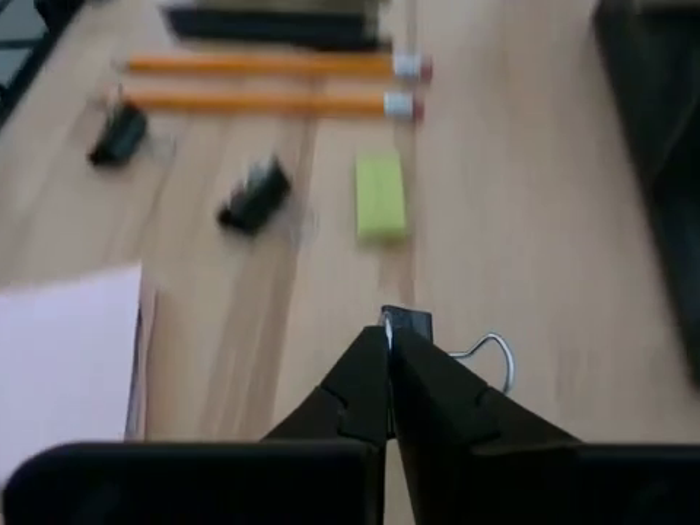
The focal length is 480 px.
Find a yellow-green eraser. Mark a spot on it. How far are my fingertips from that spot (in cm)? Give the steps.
Where the fingertips would meet: at (384, 345), depth ≈ 10.9 cm
Yellow-green eraser: at (381, 223), depth ≈ 19.2 cm
Forward = object depth − fingertip depth = 19.2 − 10.9 = 8.3 cm
Right of the fingertips ≈ 0.7 cm
Down from the fingertips ≈ -3.5 cm
Total distance = √(forward² + right² + down²) = √(8.3² + 0.7² + (-3.5)²) = 9.0 cm
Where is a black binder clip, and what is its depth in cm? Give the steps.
Pixel: (257, 199)
Edge pixels: (234, 230), (282, 167)
Size in the image = √((282 − 234)² + (230 − 167)²) = 79 px
Real size ≈ 3.4 cm
Distance = focal length × real size ÷ size in the image = 480 × 3.4 ÷ 79 = 20.7 cm
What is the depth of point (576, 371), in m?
0.159
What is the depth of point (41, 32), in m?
0.319
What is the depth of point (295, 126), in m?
0.237
